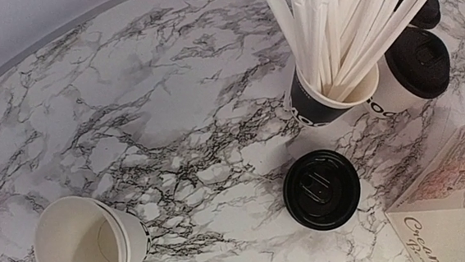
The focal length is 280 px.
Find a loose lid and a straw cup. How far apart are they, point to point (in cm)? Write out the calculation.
Loose lid: at (321, 190), depth ≈ 30.5 cm
Straw cup: at (325, 99), depth ≈ 23.8 cm
Difference across the image ≈ 9.5 cm
Depth difference = 30.5 - 23.8 = 6.7 cm
Distance = √(difference across the image² + depth difference²) = √(9.5² + 6.7²) = 11.6 cm
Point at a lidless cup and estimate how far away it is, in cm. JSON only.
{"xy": [82, 247], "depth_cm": 25.5}
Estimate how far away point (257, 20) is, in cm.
38.7
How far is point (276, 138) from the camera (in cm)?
34.1
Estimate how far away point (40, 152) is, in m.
0.345
